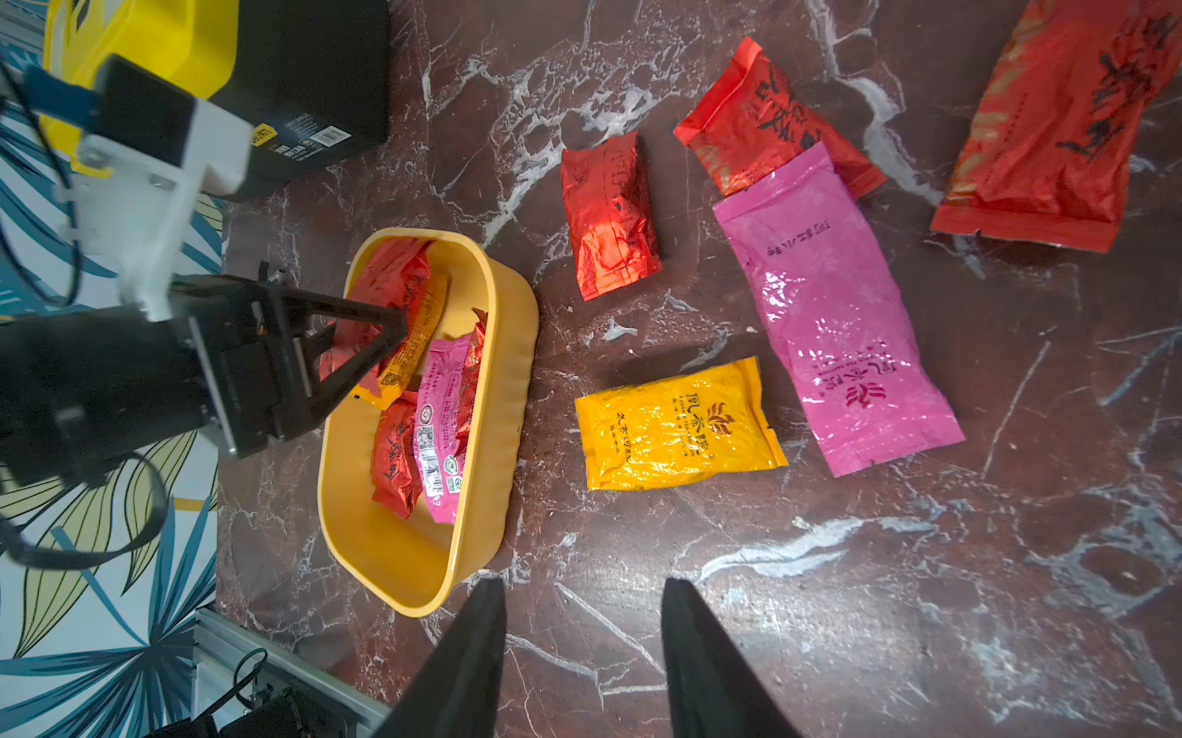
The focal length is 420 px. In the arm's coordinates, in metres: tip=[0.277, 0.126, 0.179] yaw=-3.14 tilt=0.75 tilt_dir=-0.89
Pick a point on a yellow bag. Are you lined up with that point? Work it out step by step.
Yellow bag: at (671, 432)
Going straight down, the gripper lands at: (730, 484)
Offset right in the picture ≈ -0.023 m
Offset up in the picture ≈ 0.029 m
Picture right, in the arm's axes = (cos(yaw), sin(yaw)) = (cos(-3.14), sin(-3.14)) = (-1.000, -0.002)
Picture up, in the arm's axes = (-sin(yaw), cos(yaw)) = (0.002, -1.000)
Move = offset right · picture right + offset up · picture up = -0.023 · (-1.000, -0.002) + 0.029 · (0.002, -1.000) = (0.023, -0.029) m
New position = tip + move = (0.277, 0.126) + (0.023, -0.029) = (0.300, 0.097) m
Distance to move = √(0.023² + (-0.029)²) = 0.037 m
Lined up (within 0.02 m)? 0.037 ≥ 0.02, so no
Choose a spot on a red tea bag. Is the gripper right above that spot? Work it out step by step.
Red tea bag: at (605, 178)
Going straight down, the gripper lands at: (730, 484)
Offset right in the picture ≈ -0.063 m
Offset up in the picture ≈ 0.173 m
Picture right, in the arm's axes = (cos(yaw), sin(yaw)) = (cos(-3.14), sin(-3.14)) = (-1.000, -0.002)
Picture up, in the arm's axes = (-sin(yaw), cos(yaw)) = (0.002, -1.000)
Move = offset right · picture right + offset up · picture up = -0.063 · (-1.000, -0.002) + 0.173 · (0.002, -1.000) = (0.063, -0.173) m
New position = tip + move = (0.277, 0.126) + (0.063, -0.173) = (0.340, -0.047) m
Distance to move = √(0.063² + (-0.173)²) = 0.184 m
Lined up (within 0.02 m)? 0.184 ≥ 0.02, so no
